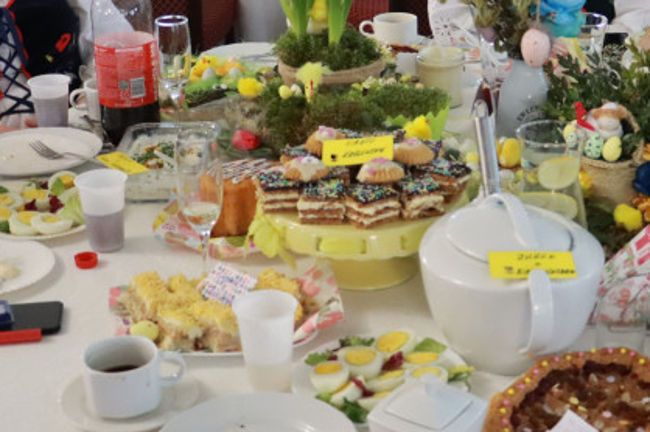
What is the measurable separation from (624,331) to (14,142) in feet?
3.87

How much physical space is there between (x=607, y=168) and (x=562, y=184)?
186mm

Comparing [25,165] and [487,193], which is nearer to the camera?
[487,193]

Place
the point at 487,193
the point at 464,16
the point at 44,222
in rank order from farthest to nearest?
the point at 464,16 > the point at 44,222 > the point at 487,193

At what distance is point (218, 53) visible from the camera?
8.47ft

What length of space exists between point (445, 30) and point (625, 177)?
3.41 ft

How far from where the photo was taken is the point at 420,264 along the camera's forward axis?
1434mm

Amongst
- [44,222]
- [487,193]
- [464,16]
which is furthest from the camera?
[464,16]

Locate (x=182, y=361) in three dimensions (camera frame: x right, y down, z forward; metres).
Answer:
(-0.16, 0.17, 1.40)

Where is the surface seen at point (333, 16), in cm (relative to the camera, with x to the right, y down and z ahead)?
(2, -38, 217)

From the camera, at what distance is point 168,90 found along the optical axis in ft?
7.13

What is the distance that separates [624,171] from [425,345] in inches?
18.1

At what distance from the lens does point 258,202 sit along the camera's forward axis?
1621 mm

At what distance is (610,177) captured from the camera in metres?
1.67

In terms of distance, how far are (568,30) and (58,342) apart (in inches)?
40.7

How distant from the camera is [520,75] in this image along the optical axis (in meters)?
2.02

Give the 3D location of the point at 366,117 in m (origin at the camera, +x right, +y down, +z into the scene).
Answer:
(0.07, -0.17, 1.98)

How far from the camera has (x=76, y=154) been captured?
206 centimetres

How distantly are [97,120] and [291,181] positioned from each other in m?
0.72

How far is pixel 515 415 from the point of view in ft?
4.13

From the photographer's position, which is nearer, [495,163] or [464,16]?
[495,163]

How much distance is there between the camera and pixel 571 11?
200cm
